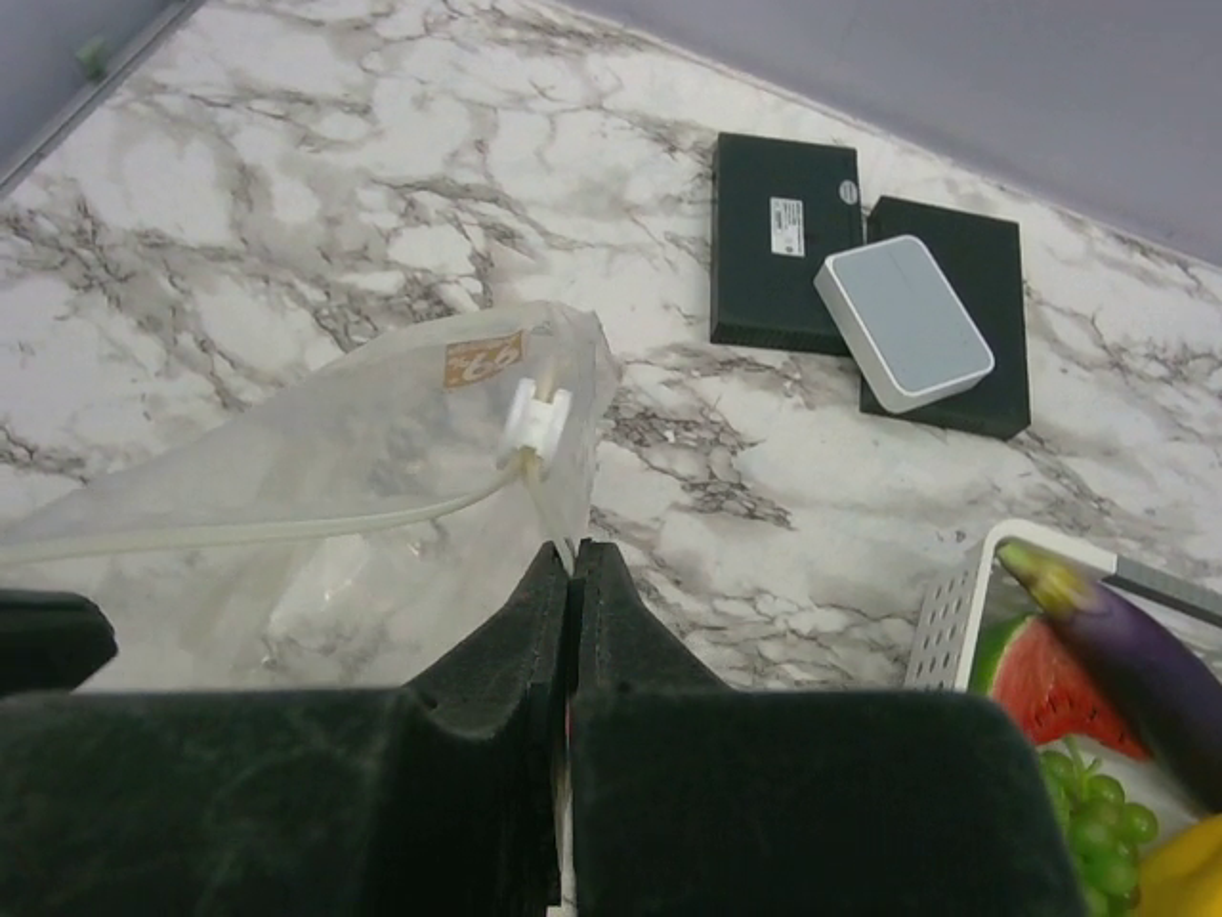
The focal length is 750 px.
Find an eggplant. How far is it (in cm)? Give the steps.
Pixel: (1159, 686)
Edges: (1101, 687), (1170, 632)
Apparent span = sqrt((1170 - 1101)**2 + (687 - 632)**2) = 88 px
Real span ~ 4.1 cm
Distance = focal length * real span / apparent span = 750 * 4.1 / 88 = 34.9 cm
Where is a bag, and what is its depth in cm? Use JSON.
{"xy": [218, 577], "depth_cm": 40.9}
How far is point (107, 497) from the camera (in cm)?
41.4
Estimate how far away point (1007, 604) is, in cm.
36.2
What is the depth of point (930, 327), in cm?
44.8
